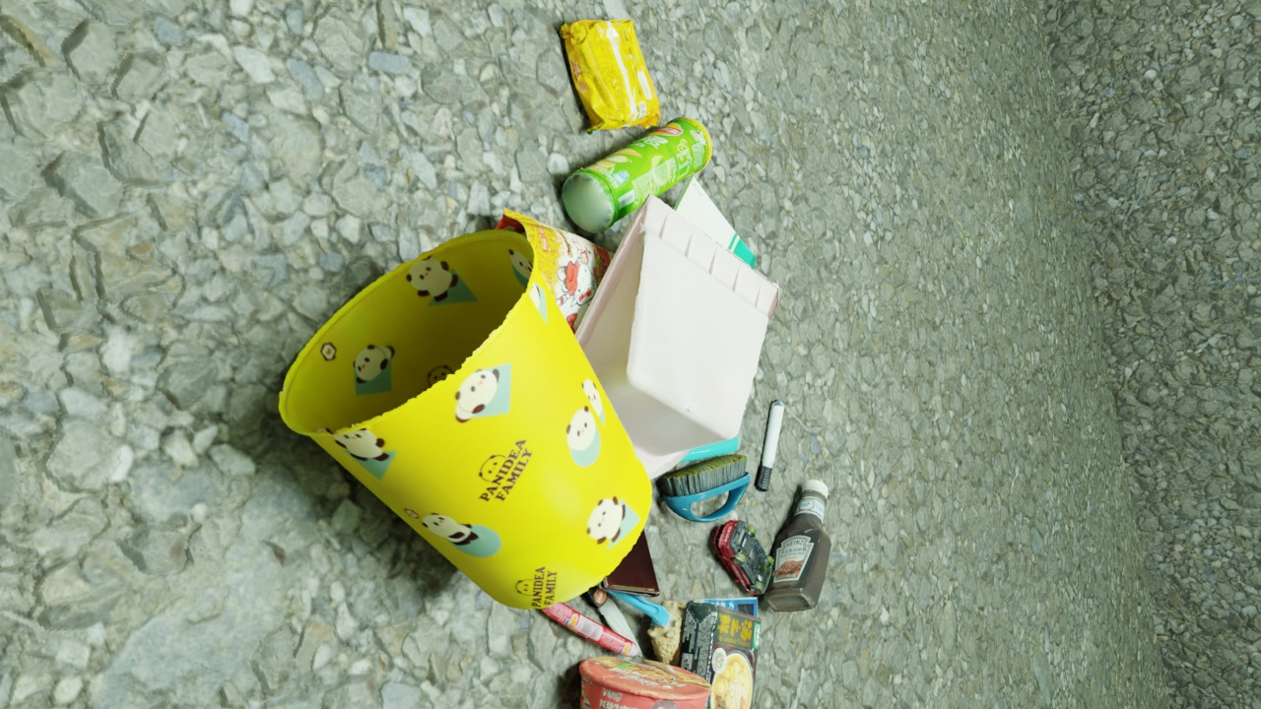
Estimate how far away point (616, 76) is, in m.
1.019
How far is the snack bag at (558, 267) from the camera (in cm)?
95.0
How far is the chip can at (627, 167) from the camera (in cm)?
104.0
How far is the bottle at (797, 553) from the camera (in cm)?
121.7
